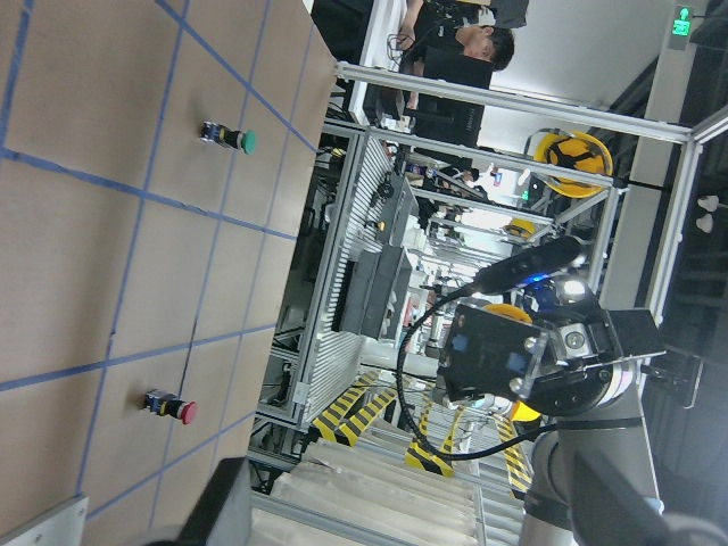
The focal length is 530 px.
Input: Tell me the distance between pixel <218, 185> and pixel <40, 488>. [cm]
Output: 52.5
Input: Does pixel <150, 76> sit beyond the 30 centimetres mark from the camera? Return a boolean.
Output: true
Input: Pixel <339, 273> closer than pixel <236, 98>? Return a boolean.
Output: false
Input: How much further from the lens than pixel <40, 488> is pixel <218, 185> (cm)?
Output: 26.9
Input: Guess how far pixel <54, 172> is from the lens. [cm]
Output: 56.1
